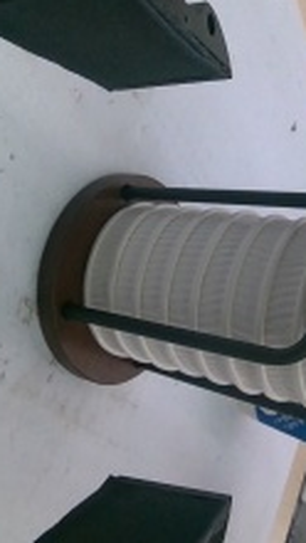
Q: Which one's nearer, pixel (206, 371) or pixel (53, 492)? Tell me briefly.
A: Going with pixel (206, 371).
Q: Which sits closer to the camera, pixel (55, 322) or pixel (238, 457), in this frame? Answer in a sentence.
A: I'd say pixel (55, 322).
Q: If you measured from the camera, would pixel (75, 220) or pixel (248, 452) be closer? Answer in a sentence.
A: Pixel (75, 220) is closer.
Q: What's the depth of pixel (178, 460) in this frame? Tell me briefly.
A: Maybe 36.6 centimeters.
